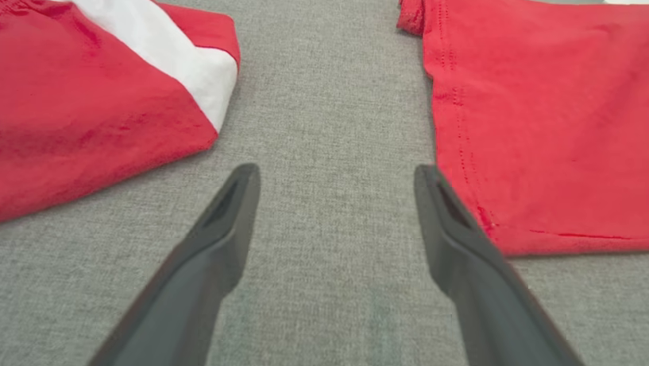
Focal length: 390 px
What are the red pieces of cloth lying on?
A grey woven fabric surface
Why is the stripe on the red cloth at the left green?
The stripe on that red cloth is actually white, not green.
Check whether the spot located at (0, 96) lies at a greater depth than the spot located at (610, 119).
no
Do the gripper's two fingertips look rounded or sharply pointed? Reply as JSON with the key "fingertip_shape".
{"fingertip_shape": "rounded"}
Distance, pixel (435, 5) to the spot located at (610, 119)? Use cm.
about 12.3 centimetres
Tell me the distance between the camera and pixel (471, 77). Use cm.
about 22.2 centimetres
